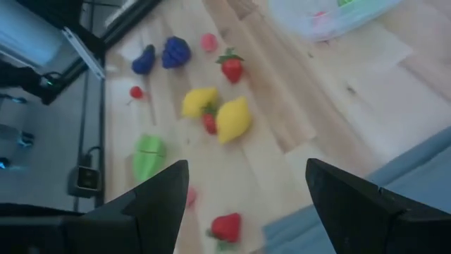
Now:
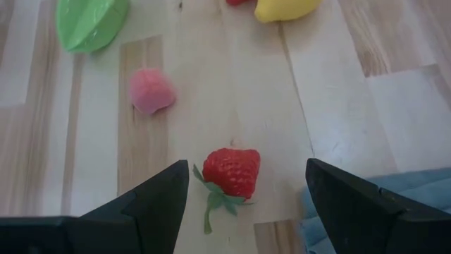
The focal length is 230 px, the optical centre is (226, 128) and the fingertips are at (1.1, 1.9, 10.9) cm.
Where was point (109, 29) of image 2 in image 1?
[158, 166]
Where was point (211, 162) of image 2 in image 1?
[212, 225]
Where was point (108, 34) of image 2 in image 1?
[158, 168]
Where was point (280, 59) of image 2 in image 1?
[241, 159]
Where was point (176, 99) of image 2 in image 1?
[197, 193]
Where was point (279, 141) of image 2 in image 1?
[249, 204]
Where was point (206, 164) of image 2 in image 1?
[212, 227]
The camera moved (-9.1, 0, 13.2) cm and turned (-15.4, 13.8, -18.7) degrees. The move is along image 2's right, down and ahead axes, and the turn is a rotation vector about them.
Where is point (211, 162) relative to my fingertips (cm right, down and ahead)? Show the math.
Match in image 1: (212, 225)
Lens distortion: small
Corrected for the turn = (212, 225) rotated by (15.4, -13.8, 18.7) degrees = (137, 144)
Disparity in x = 137 - 211 = -74 px
Pixels from centre = 137 - 226 = -89 px
Depth = (focal length × move right - pixels from centre × move ahead) / disparity = (230 × (-9.1) - (-89) × 13.2) / (-74) = (-2093 - (-1174.8)) / (-74) = -918.2 / (-74) = 12.4 cm
Right of the camera = (x - centre x) × depth / focal length = (211 - 226) × 12.4 / 230 = -0.8 cm
Down from the camera = (y - centre y) × depth / focal length = (162 - 128) × 12.4 / 230 = 1.8 cm
Offset = (right, down, depth) - fingertips = (-0.8, 1.8, 12.4) - (1.1, 1.9, 10.9) = (-1.9, -0.1, 1.5) cm
Between the fingers? maybe
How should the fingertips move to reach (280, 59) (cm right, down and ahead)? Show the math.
Match in image 1: (241, 159)
Lens distortion: small
Corrected for the turn = (241, 159) rotated by (15.4, -13.8, 18.7) degrees = (185, 92)
Disparity in x = 185 - 280 = -95 px
Pixels from centre = 185 - 226 = -41 px
Depth = (focal length × move right - pixels from centre × move ahead) / disparity = (230 × (-9.1) - (-41) × 13.2) / (-95) = (-2093 - (-541.2)) / (-95) = -1551.8 / (-95) = 16.3 cm
Right of the camera = (x - centre x) × depth / focal length = (280 - 226) × 16.3 / 230 = 3.8 cm
Down from the camera = (y - centre y) × depth / focal length = (59 - 128) × 16.3 / 230 = -4.9 cm
Offset = (right, down, depth) - fingertips = (3.8, -4.9, 16.3) - (1.1, 1.9, 10.9) = (2.7, -6.8, 5.4) cm
Between the fingers? no
